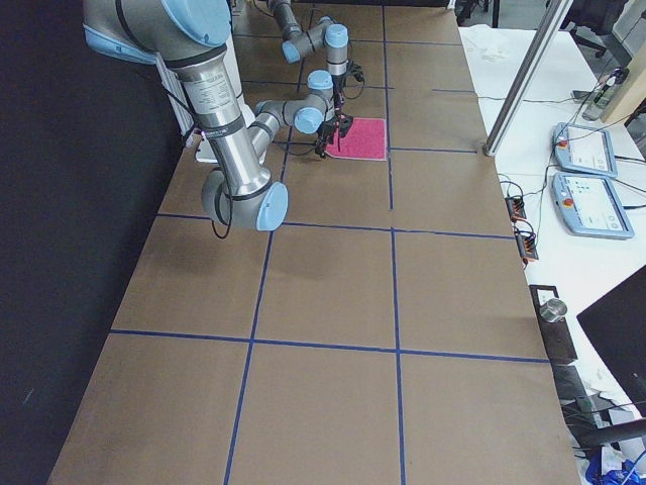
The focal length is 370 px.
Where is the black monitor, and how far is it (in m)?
(615, 323), 0.885 m
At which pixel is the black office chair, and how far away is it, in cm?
(598, 17), 297.8 cm
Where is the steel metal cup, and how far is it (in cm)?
(554, 310), 109.3 cm
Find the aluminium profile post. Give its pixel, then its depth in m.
(546, 37), 1.054 m
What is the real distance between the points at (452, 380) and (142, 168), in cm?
120.5
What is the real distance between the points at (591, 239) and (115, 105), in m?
1.65
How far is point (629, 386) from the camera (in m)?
0.90
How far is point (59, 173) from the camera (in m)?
0.90
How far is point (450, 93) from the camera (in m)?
1.67
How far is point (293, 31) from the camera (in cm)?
138.7
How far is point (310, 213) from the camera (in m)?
1.27
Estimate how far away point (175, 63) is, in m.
0.63
